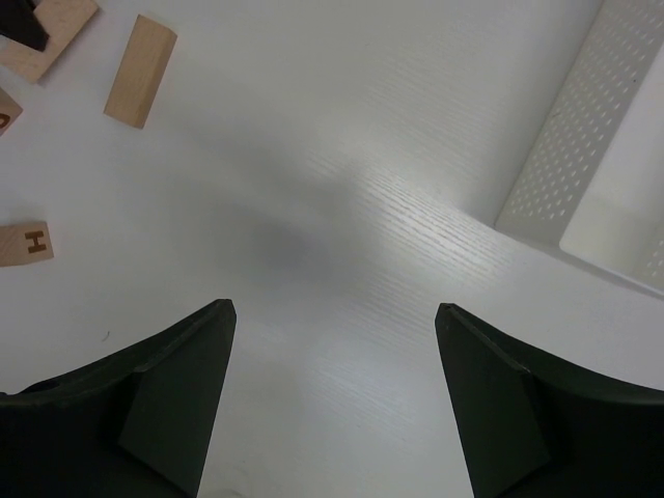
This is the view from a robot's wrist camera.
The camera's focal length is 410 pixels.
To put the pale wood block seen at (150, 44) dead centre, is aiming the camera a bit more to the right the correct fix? no
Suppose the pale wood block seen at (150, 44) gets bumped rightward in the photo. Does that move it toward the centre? yes
